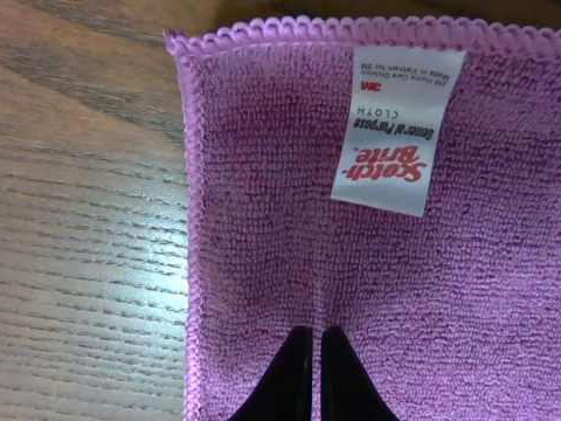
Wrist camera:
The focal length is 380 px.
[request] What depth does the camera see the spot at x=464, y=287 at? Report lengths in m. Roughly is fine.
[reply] approx. 0.10 meters
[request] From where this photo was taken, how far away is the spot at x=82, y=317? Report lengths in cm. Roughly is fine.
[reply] approx. 11 centimeters
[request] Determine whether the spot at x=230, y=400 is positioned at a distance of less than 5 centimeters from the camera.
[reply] no
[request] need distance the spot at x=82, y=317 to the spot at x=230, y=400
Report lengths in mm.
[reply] approx. 47 millimeters
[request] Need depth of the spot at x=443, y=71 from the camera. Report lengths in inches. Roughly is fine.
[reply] approx. 3 inches
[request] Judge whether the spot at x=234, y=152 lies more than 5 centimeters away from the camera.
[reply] yes
